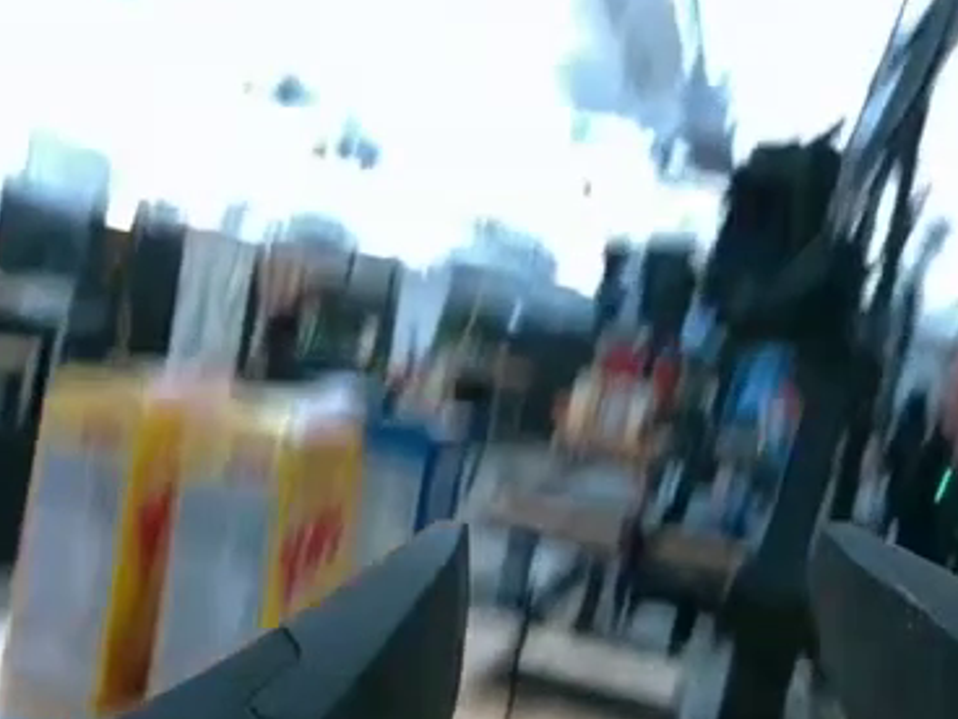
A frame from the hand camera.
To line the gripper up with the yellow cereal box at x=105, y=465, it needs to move 18 cm to the left.
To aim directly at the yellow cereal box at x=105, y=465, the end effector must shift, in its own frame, down.
